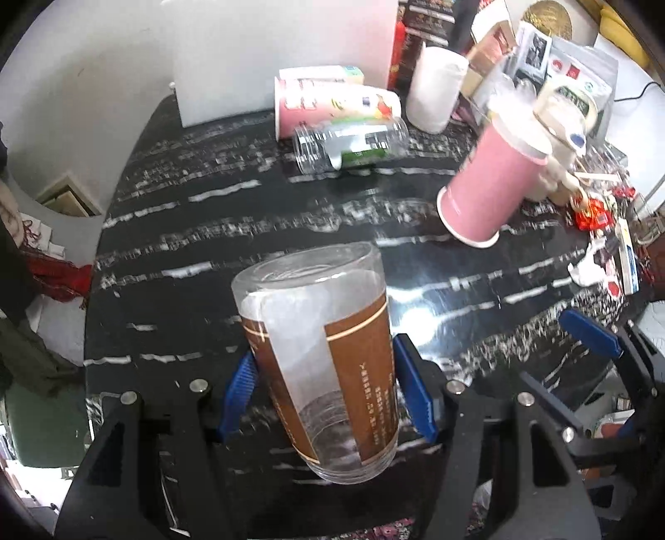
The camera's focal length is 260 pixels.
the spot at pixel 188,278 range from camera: 229 mm
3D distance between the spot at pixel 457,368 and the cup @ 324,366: 179 mm
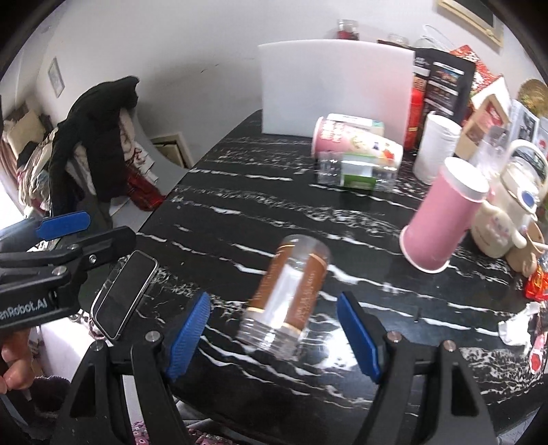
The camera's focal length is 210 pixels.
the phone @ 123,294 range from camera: 260 mm
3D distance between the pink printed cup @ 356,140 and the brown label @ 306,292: 285 mm
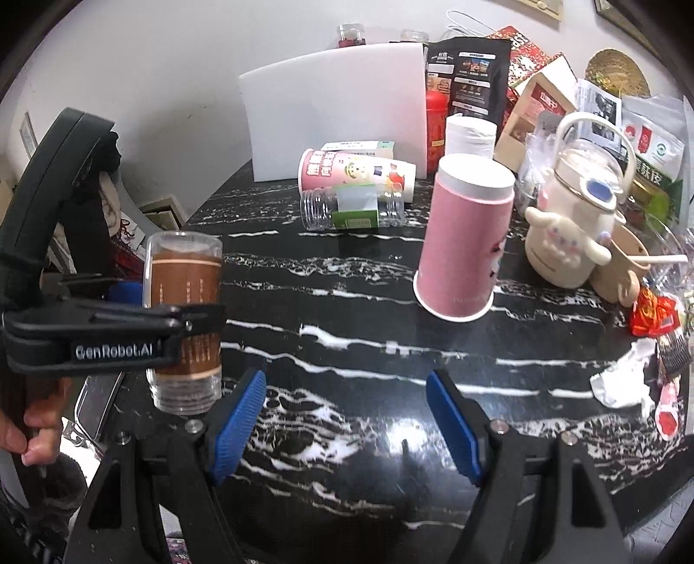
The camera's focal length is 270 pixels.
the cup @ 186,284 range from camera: 146 mm
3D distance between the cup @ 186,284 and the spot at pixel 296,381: 129 mm
